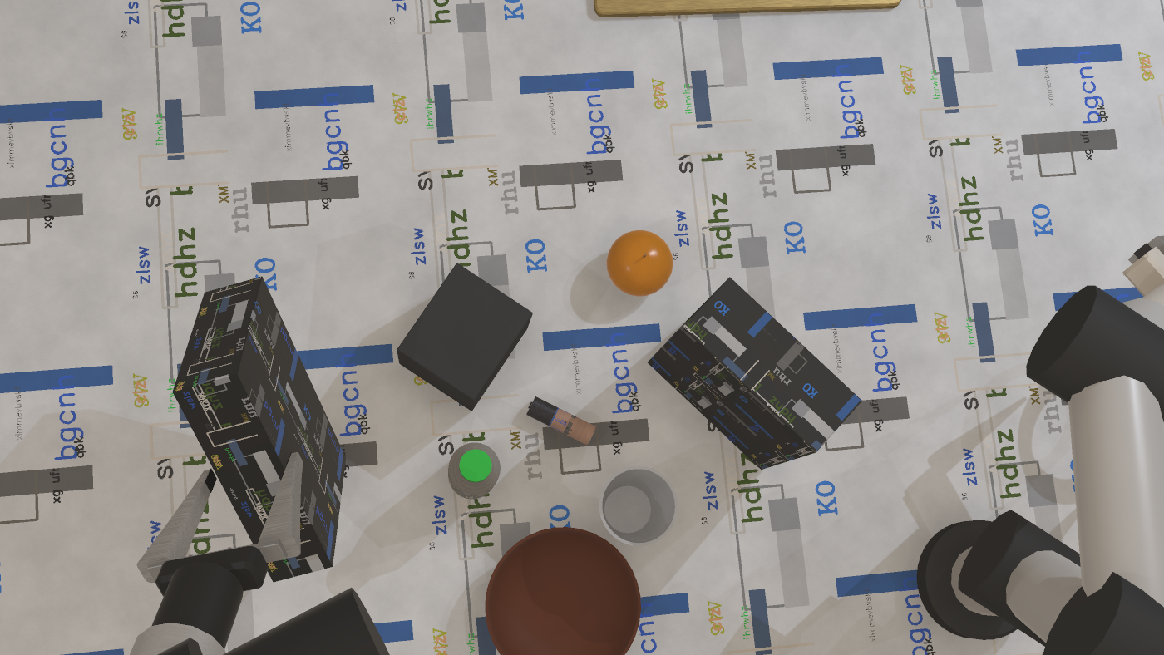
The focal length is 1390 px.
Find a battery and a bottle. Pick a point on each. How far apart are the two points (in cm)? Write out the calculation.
Battery: at (560, 421), depth ≈ 141.4 cm
Bottle: at (473, 470), depth ≈ 128.9 cm
Difference in the image plane ≈ 8.8 cm
Depth difference = 141.4 - 128.9 = 12.5 cm
Distance = √(difference in the image plane² + depth difference²) = √(8.8² + 12.5²) = 15.3 cm
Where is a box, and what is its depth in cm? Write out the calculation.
Pixel: (261, 419)
Opposite edges: (202, 301), (325, 568)
Apparent span = √((325 - 202)² + (568 - 301)²) = 294 px
True span ≈ 26.5 cm
Distance = focal length · true span / apparent span = 1390 · 26.5 / 294 = 125.3 cm
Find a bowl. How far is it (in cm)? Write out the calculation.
Pixel: (563, 597)
Opposite edges: (486, 590), (638, 590)
Apparent span = 638 - 486 = 152 px
True span ≈ 15.1 cm
Distance = focal length · true span / apparent span = 1390 · 15.1 / 152 = 138.1 cm
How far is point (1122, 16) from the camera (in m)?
1.579
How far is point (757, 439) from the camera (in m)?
1.358
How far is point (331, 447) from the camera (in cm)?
134.7
